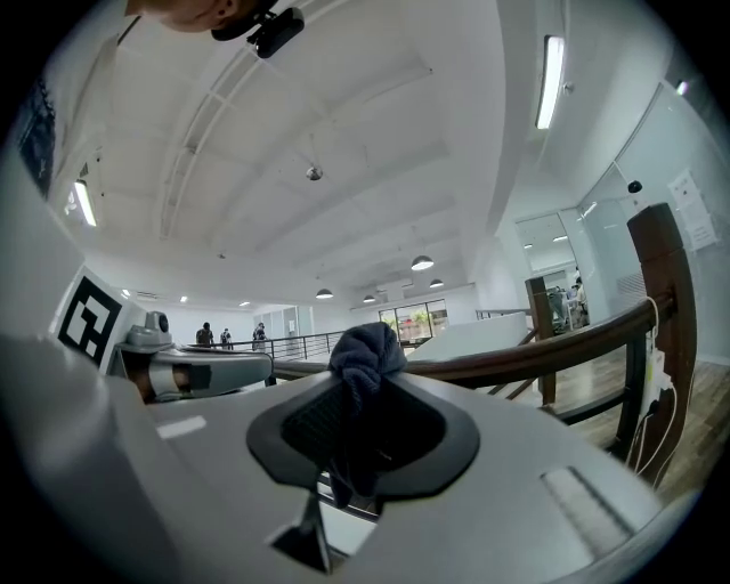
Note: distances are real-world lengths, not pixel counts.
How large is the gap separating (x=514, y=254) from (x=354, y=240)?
3836 mm

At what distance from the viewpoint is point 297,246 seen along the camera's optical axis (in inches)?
185.77

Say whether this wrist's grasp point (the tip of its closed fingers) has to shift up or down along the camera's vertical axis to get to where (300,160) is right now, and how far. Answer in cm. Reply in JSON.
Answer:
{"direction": "up", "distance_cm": 208.3}

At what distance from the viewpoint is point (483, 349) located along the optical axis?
1.49 metres

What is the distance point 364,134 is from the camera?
202.9 centimetres

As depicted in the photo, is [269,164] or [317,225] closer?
[269,164]

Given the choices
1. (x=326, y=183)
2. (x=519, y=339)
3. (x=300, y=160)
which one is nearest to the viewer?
(x=519, y=339)

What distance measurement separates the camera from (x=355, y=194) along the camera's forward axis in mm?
3225

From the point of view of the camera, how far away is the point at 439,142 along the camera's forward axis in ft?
7.19

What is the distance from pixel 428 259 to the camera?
3.71m

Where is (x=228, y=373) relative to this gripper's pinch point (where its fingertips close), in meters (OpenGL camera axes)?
(-0.105, -0.016, -0.003)

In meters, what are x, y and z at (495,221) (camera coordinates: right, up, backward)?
(1.667, 0.862, -1.878)

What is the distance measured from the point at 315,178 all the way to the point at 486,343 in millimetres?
2605

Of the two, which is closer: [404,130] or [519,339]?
[519,339]

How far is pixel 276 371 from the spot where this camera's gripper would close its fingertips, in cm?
73.0

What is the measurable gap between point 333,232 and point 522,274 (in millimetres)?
4125

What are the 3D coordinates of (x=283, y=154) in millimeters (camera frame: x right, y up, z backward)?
(-1291, 2044, -2108)

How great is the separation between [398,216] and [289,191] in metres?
2.50

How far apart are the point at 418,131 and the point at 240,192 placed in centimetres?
322.0

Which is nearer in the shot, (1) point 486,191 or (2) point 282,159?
(1) point 486,191

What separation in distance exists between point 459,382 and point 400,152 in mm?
3211

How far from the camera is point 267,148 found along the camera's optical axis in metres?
1.93

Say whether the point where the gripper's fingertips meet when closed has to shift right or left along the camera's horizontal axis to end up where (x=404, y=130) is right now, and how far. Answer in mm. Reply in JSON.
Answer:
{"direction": "right", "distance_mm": 550}

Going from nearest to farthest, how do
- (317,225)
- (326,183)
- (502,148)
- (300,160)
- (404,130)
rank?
(502,148)
(404,130)
(300,160)
(326,183)
(317,225)

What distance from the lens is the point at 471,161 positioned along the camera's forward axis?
1.54 meters

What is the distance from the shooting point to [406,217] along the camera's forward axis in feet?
13.23

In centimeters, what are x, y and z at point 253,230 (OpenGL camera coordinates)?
(-279.1, 139.5, -368.3)
